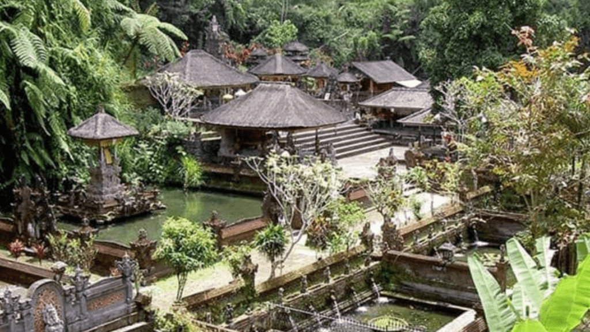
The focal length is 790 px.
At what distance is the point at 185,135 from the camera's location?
27.8 m

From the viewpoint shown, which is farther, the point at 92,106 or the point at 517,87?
the point at 92,106

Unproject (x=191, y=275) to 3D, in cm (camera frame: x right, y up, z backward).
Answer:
(-210, -223, -1609)

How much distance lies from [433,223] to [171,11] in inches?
1131

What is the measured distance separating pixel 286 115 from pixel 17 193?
33.3 ft

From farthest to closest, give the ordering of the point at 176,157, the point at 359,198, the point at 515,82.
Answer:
the point at 176,157, the point at 359,198, the point at 515,82

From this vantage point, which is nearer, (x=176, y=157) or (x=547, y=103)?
(x=547, y=103)

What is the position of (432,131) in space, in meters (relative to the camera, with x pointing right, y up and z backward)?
(5.81, 1.47, -33.31)

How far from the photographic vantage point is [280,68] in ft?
135

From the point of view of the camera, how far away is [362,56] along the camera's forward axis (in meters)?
49.3

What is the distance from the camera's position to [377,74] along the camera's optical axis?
4431 cm

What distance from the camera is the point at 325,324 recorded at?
15039 millimetres

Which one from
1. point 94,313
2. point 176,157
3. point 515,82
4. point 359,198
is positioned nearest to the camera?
point 94,313

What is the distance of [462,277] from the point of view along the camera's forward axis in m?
16.5

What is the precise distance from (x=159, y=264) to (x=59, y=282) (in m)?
3.70

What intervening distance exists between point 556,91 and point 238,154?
14.9 m

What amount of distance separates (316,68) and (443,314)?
28.9m

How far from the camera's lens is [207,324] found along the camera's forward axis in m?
12.7

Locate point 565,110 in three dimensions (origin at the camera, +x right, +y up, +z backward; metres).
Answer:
(4.79, 0.97, -14.02)

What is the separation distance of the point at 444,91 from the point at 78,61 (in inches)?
557

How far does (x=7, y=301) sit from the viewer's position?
36.7 ft

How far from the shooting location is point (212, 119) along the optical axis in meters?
27.0

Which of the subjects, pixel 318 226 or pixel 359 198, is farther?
pixel 359 198
